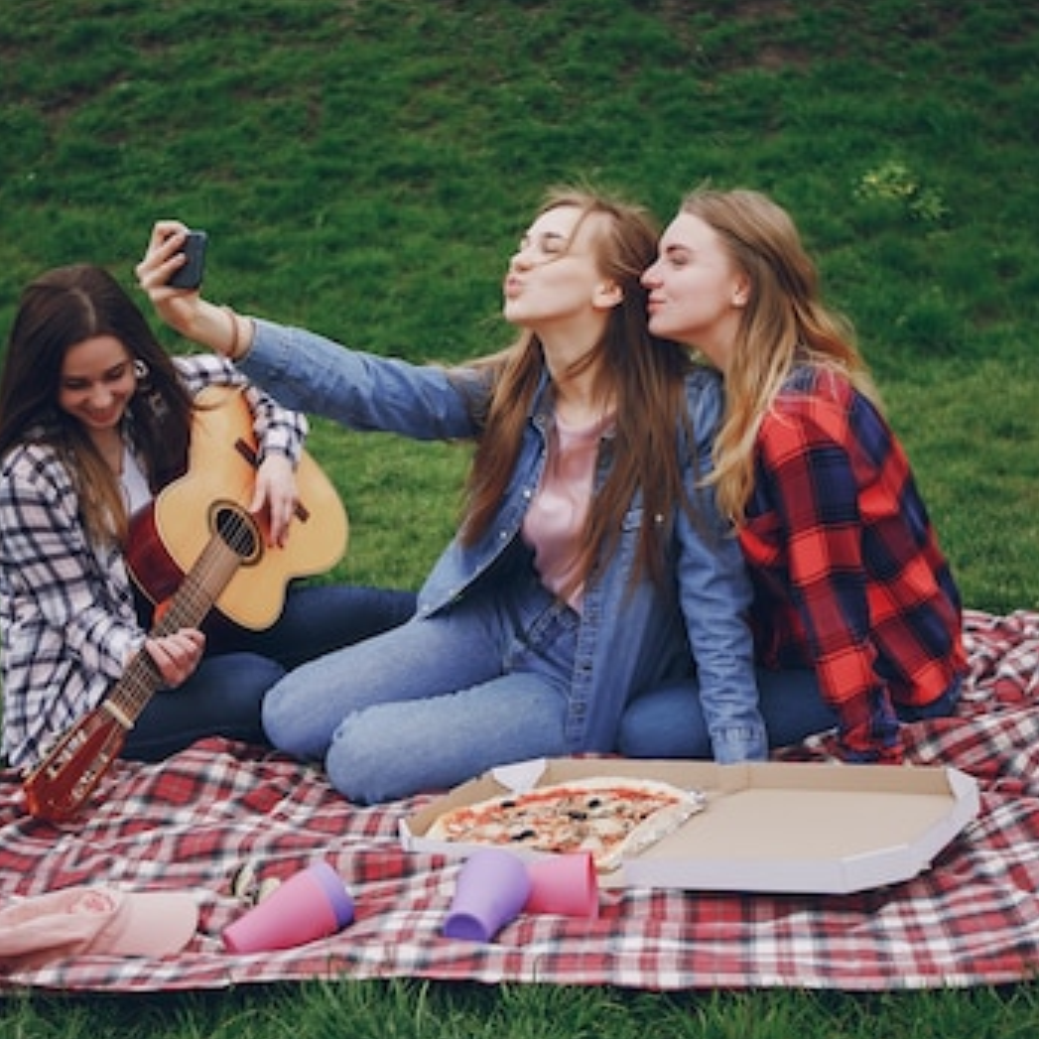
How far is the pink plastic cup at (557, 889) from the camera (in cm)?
288.1
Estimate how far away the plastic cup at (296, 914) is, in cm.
285.4
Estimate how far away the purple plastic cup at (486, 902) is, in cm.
278.5
